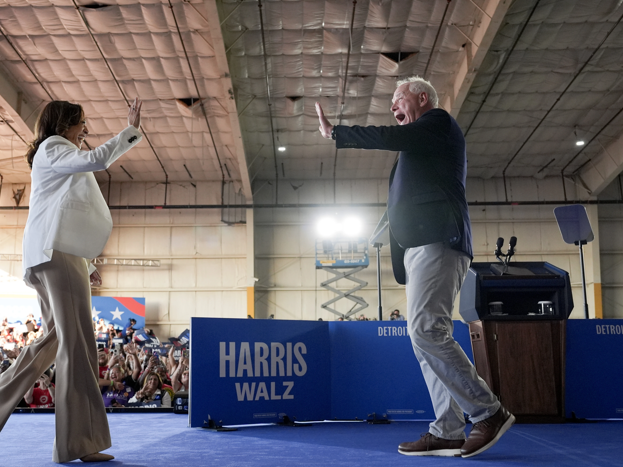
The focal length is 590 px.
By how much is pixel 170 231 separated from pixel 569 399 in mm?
15440

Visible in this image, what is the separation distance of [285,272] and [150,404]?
41.3ft

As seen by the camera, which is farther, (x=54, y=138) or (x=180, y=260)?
(x=180, y=260)

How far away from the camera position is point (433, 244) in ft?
7.44

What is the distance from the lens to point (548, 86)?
12.7m

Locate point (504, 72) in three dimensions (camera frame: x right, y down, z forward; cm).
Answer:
(385, -322, 1198)

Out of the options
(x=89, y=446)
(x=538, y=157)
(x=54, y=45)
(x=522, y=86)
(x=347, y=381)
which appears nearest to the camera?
(x=89, y=446)

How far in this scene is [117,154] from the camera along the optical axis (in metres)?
2.08

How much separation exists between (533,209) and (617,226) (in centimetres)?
245

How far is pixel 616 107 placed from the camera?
13.9m

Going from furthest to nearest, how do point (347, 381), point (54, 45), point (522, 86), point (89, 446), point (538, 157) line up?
1. point (538, 157)
2. point (522, 86)
3. point (54, 45)
4. point (347, 381)
5. point (89, 446)

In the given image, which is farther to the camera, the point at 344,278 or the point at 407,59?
the point at 344,278

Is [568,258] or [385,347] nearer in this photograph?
[385,347]

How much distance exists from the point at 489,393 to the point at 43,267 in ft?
5.54

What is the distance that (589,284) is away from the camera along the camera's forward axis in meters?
17.3

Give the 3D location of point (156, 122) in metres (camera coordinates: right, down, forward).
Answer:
(-3.67, -2.64, 13.74)

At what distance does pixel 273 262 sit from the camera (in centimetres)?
1780

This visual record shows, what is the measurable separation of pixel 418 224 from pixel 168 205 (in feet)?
52.7

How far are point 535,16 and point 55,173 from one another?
996cm

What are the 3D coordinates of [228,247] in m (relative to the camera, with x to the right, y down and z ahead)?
(-2.50, 0.42, 17.72)

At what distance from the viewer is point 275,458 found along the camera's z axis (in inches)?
81.8

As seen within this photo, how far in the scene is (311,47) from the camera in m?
10.8

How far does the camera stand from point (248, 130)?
14.4 m
